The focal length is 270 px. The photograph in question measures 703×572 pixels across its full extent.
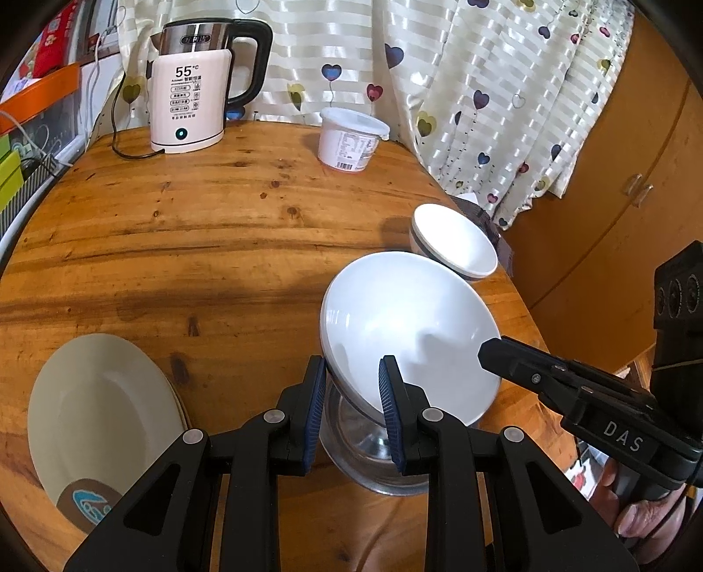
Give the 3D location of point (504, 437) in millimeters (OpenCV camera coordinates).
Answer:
(46, 43, 62)

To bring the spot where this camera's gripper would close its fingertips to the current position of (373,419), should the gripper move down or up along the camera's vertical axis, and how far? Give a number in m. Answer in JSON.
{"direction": "down", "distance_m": 0.020}

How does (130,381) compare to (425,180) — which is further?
(425,180)

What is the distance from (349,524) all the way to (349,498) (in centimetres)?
2.2

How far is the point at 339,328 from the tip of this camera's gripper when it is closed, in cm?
1.9

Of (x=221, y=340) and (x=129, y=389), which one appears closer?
(x=129, y=389)

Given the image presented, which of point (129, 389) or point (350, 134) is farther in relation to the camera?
point (350, 134)

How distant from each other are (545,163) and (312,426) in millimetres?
1007

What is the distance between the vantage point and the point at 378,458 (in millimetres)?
172

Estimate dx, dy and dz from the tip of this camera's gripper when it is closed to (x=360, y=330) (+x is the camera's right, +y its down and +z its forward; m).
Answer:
(0.006, -0.015, 0.018)

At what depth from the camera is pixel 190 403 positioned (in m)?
0.16

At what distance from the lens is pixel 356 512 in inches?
5.81

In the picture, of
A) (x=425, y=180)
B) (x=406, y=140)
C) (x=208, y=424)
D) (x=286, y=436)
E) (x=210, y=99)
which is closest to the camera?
(x=286, y=436)

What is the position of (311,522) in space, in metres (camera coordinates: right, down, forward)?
(-0.026, 0.157, 0.136)

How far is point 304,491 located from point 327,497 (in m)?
0.02

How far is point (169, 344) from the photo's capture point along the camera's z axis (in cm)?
18.0

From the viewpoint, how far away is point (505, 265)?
72.5 cm

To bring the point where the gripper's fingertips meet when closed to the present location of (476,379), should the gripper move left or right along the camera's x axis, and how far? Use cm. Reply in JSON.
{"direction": "right", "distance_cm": 7.7}

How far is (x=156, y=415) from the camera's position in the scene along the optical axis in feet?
0.40

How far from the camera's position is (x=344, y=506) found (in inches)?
5.86

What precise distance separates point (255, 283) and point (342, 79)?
55.9 cm

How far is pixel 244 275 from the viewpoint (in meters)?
0.24

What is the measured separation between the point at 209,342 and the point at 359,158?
354 mm

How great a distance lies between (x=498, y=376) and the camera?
140mm

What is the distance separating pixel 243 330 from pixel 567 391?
222mm

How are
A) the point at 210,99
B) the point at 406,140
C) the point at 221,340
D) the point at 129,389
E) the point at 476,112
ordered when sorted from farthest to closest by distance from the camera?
the point at 476,112, the point at 406,140, the point at 210,99, the point at 221,340, the point at 129,389

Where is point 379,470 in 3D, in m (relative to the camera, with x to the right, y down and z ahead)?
(0.020, 0.118, 0.153)
